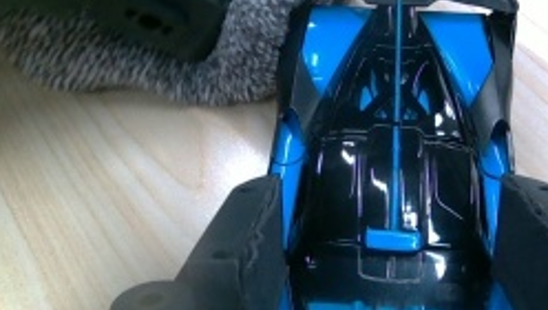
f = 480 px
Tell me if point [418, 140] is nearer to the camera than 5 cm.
no
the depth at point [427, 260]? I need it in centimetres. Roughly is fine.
8 cm or so.
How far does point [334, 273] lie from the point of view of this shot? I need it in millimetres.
It's about 87 mm away.
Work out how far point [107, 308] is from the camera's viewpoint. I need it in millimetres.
The camera is 133 mm from point [107, 308].
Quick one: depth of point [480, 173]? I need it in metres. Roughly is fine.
About 0.09 m from the camera.
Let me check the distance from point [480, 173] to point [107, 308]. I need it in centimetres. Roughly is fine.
Roughly 10 cm in a straight line.
